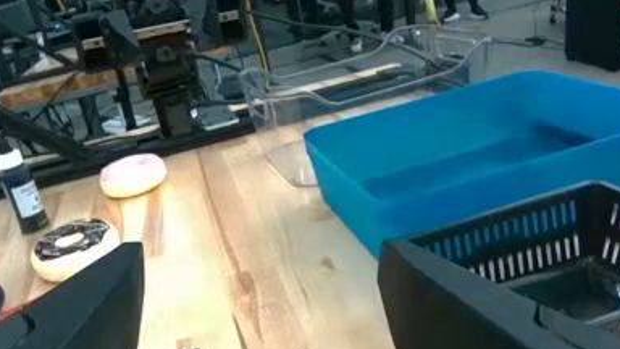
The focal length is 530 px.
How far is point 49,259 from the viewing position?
44.0 centimetres

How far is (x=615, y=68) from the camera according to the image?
3282mm

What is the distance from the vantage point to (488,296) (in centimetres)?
8.4

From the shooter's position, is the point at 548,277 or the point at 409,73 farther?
the point at 409,73

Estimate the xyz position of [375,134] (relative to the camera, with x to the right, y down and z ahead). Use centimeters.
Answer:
(6.3, -4.0, 54.5)

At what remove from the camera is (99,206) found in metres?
0.604

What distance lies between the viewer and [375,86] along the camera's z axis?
813 millimetres

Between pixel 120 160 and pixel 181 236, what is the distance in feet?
0.682

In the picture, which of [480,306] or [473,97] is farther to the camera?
[473,97]

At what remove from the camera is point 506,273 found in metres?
0.365

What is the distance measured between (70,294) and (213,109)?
2.427 ft

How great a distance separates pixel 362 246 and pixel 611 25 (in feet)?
11.036

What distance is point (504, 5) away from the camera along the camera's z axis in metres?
4.809

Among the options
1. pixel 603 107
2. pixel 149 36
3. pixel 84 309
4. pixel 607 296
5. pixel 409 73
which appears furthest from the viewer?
pixel 409 73

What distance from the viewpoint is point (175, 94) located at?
714 mm

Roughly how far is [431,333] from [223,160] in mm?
602

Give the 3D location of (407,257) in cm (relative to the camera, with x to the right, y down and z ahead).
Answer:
(1.7, 1.5, 10.0)

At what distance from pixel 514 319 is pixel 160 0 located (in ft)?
1.792

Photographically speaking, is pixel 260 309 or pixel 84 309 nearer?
pixel 84 309

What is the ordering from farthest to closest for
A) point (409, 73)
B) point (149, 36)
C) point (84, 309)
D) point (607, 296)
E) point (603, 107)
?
point (409, 73) > point (149, 36) > point (603, 107) > point (607, 296) > point (84, 309)

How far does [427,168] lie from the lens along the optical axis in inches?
21.96

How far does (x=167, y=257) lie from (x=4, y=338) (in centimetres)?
42.4

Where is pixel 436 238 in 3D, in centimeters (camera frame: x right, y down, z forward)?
(7.7, 4.0, 34.6)
